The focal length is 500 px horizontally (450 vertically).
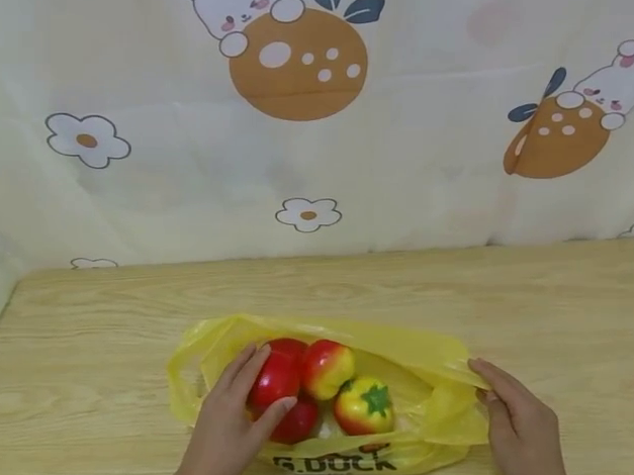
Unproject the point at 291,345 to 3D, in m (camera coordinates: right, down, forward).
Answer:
(-0.030, 0.138, 0.576)

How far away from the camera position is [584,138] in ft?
2.037

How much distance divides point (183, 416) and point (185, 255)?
0.307 metres

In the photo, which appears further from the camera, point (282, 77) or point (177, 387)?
point (177, 387)

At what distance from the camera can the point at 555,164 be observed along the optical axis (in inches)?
25.98

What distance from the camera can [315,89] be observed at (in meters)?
0.505

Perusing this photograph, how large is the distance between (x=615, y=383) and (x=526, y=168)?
308mm

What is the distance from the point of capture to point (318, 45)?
463 millimetres

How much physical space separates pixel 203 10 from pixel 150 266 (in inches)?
19.97

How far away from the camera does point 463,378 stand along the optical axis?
0.531 m

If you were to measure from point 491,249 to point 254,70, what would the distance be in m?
0.507

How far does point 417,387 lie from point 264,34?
484 mm

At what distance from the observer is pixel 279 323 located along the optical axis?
608mm

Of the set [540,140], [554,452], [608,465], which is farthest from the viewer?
[540,140]

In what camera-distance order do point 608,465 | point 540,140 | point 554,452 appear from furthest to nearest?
point 540,140 → point 608,465 → point 554,452

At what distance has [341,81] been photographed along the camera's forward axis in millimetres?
499

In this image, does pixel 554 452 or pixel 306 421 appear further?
pixel 306 421

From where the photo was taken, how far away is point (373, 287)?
0.772 meters

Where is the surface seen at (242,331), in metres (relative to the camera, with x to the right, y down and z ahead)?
(-0.091, 0.128, 0.604)

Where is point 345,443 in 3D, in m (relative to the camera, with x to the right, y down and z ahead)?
(0.029, 0.244, 0.534)

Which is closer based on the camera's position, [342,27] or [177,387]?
[342,27]

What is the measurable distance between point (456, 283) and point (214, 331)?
0.375m

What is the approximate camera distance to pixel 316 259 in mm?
825
